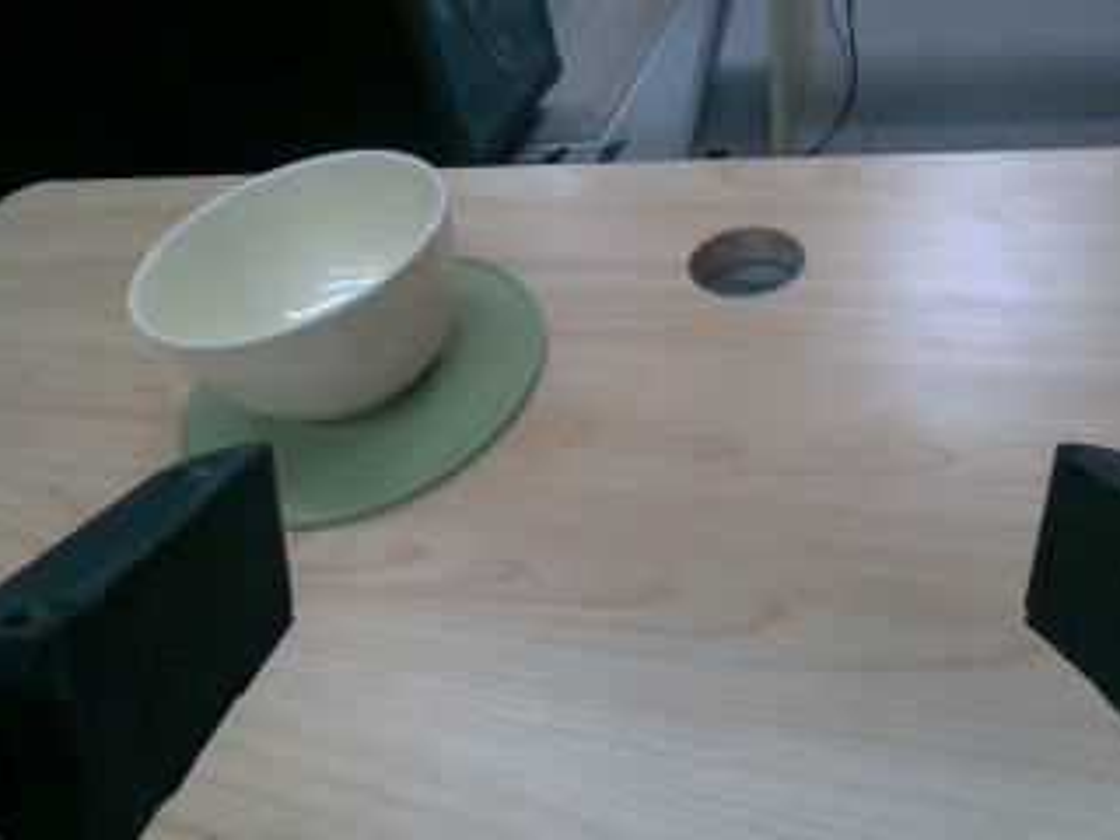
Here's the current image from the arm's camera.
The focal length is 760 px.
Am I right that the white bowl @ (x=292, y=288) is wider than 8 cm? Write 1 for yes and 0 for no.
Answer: 1
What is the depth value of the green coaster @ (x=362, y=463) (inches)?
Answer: about 11.2 in
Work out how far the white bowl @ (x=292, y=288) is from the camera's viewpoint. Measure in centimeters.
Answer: about 34.0 cm
